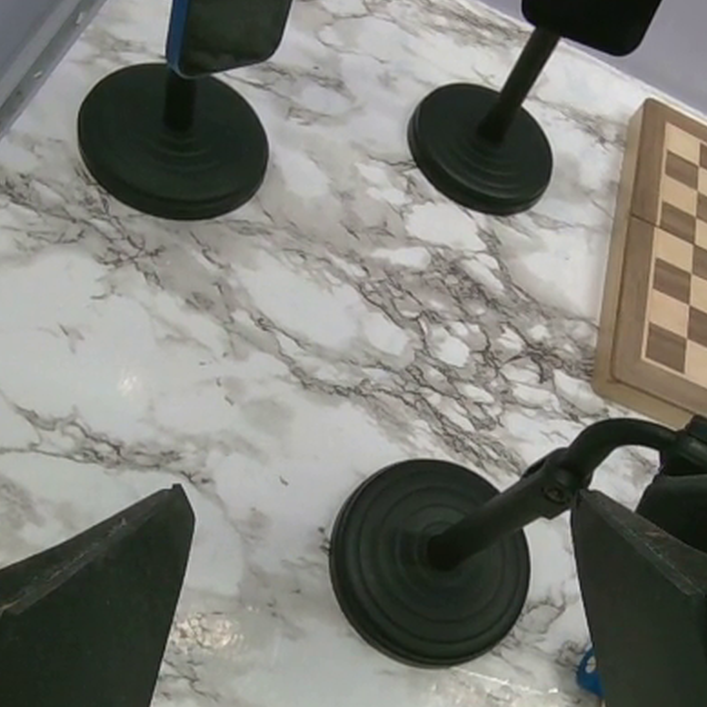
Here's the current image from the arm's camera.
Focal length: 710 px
> In which direction, right or left, would the phone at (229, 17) travel across the frame if it were brought toward the middle?
right
> Which side should I shove the phone from, left or right, so it slides out of the frame across the more distant side edge?
left
> Which direction, left or right, would you tug the low round-based stand at (177, 146) to get it nearer the middle of the image?
right
